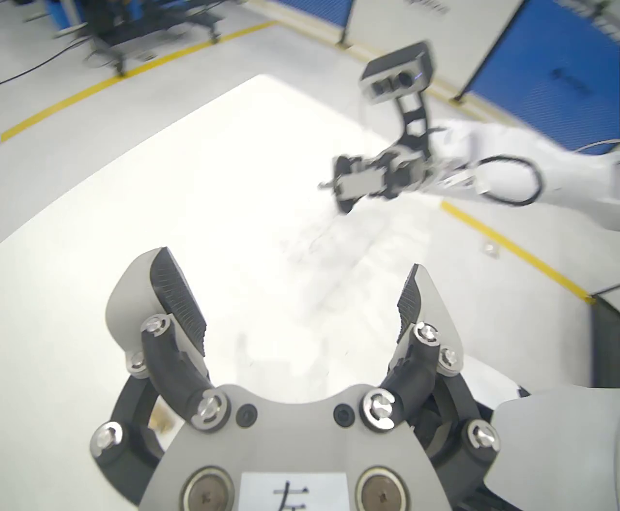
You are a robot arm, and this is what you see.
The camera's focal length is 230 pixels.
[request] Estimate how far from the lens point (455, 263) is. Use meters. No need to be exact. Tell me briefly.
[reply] Estimated at 1.4 meters.
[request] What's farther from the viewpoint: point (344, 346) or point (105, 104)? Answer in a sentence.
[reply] Point (105, 104) is further.
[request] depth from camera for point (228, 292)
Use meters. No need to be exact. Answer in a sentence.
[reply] I'd estimate 0.3 meters.
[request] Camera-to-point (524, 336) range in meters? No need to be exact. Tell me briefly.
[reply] Roughly 1.3 meters from the viewpoint.
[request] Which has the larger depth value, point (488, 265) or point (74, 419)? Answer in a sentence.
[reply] Point (488, 265) is farther.
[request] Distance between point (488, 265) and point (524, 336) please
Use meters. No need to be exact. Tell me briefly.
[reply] Around 0.4 meters, point to point.
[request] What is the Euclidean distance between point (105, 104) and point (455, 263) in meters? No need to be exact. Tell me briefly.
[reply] 2.4 meters
